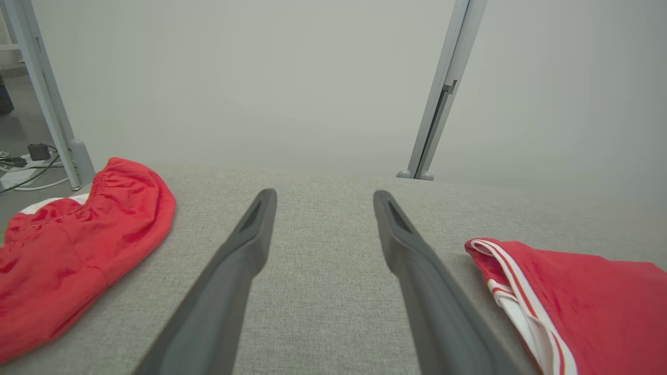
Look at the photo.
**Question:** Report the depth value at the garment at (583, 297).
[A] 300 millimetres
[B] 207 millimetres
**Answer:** [B]

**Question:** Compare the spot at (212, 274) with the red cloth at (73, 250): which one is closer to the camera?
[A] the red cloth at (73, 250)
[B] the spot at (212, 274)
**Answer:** [B]

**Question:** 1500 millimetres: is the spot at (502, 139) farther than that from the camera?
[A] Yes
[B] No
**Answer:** [B]

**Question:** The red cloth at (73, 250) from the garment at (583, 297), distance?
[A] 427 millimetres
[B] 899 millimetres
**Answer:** [A]

